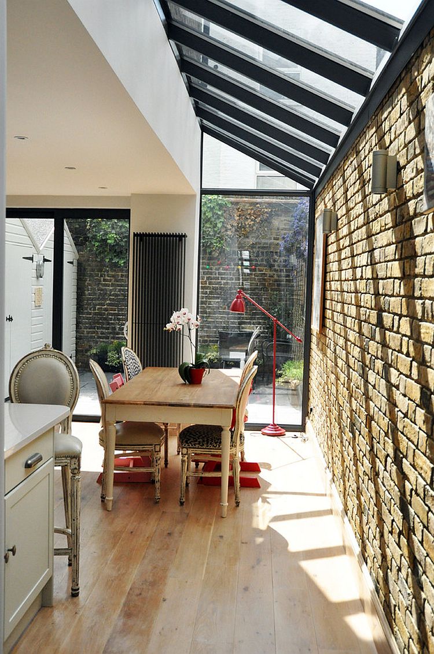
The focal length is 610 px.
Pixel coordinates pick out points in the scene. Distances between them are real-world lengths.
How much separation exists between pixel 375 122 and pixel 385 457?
5.34ft

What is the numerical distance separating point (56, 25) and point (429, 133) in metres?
1.36

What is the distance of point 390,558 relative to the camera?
8.18ft

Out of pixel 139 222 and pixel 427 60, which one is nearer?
pixel 427 60

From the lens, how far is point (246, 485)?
4.82 m

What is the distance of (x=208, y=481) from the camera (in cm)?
489

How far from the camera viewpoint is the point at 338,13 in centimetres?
264

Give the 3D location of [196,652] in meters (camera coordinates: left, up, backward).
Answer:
(0.09, -1.36, -2.55)

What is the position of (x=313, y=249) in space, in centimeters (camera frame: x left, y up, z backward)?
(-100, 80, -636)

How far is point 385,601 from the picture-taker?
2.57 metres

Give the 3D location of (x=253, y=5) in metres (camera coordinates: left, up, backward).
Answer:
(-0.18, 1.61, -3.07)

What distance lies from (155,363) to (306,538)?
2900mm

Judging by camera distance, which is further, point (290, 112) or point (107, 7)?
point (290, 112)

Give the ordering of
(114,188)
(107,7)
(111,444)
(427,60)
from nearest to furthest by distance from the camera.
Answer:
(427,60) < (107,7) < (111,444) < (114,188)

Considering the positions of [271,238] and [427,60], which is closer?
[427,60]

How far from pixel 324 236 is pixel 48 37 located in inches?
121

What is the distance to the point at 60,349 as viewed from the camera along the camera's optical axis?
670 cm

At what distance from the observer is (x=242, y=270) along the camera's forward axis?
6621mm

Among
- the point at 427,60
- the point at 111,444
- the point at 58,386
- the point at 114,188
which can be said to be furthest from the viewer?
the point at 114,188

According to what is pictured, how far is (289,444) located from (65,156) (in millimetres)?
3453

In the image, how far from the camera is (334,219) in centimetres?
454

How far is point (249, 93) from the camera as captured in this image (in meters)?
4.43

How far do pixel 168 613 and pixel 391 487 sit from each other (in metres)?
1.23
